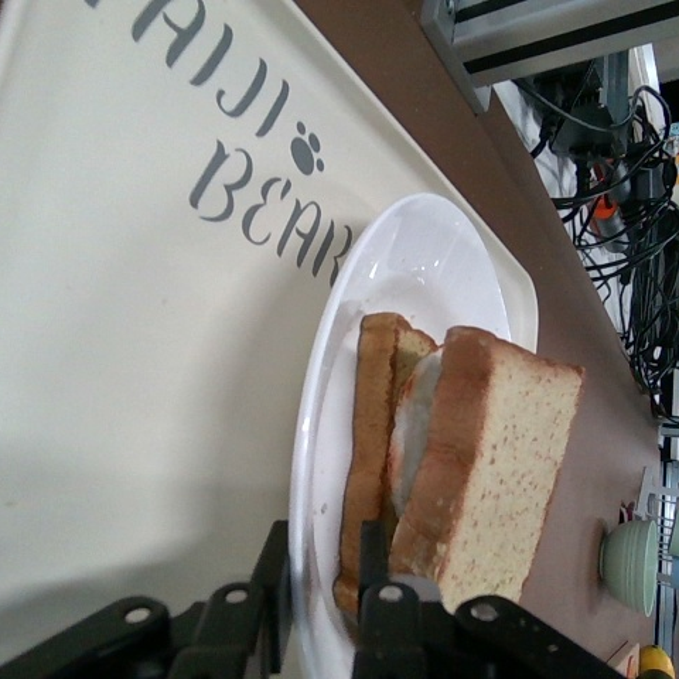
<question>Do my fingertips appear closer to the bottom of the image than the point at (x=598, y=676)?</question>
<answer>no</answer>
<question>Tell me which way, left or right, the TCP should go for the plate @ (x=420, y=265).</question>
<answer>right</answer>
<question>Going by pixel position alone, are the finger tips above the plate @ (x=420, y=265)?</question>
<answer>no</answer>
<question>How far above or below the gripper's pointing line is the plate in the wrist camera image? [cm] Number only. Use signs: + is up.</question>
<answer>+9.1</answer>
